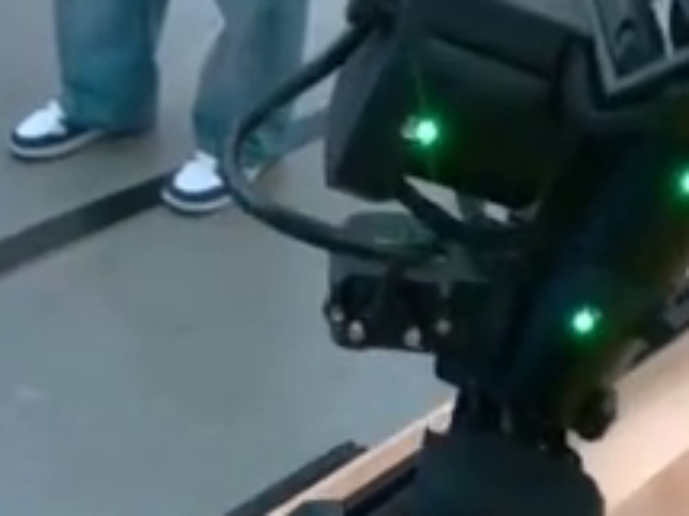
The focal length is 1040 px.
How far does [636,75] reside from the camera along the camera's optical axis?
27.9 centimetres

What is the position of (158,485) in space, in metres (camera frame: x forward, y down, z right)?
(1.470, 0.323, -0.260)

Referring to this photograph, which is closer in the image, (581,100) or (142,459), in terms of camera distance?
(581,100)

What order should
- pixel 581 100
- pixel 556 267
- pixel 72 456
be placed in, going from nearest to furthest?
1. pixel 581 100
2. pixel 556 267
3. pixel 72 456

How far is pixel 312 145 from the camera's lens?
209.7 cm

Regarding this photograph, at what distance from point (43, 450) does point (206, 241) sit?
0.505 m

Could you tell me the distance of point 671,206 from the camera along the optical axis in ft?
1.027

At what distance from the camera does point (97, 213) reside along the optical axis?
1.902 meters

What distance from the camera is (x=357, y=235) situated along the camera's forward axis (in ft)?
1.179

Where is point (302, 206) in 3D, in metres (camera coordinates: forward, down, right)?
(1.952, -0.090, -0.072)

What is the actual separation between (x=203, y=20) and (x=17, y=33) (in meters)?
0.389

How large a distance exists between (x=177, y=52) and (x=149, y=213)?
519 mm

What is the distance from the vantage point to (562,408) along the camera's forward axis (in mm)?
359

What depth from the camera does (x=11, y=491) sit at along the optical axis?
1.452m

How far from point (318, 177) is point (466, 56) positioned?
68.23 inches

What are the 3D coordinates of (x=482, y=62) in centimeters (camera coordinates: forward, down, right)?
(29.5, -5.4, 3.9)

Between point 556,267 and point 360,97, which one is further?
point 556,267

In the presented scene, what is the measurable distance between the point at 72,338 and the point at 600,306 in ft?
4.715

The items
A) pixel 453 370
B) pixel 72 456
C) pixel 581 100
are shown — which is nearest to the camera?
pixel 581 100

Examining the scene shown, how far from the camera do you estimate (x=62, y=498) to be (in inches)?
56.97

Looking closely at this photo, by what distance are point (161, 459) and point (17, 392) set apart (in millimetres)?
252

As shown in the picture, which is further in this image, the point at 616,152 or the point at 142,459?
the point at 142,459

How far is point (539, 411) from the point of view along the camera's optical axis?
0.360 metres
